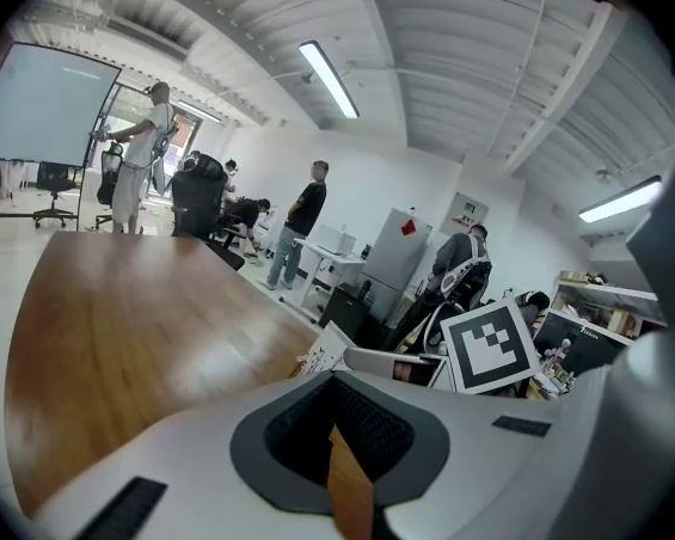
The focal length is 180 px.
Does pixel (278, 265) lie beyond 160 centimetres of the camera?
yep
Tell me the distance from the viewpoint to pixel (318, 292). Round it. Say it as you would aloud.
three hundred three centimetres
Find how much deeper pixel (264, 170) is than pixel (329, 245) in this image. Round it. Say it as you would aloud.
one hundred seventy-five centimetres
